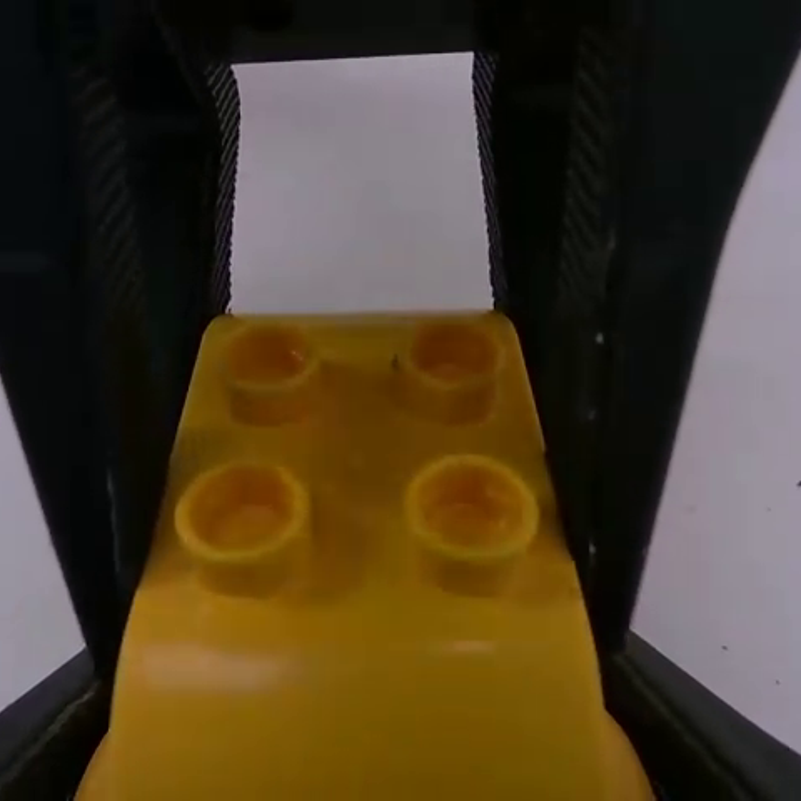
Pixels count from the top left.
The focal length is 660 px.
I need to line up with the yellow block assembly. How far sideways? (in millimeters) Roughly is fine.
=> Left: 1 millimeter.
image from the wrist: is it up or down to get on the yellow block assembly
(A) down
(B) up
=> (B) up
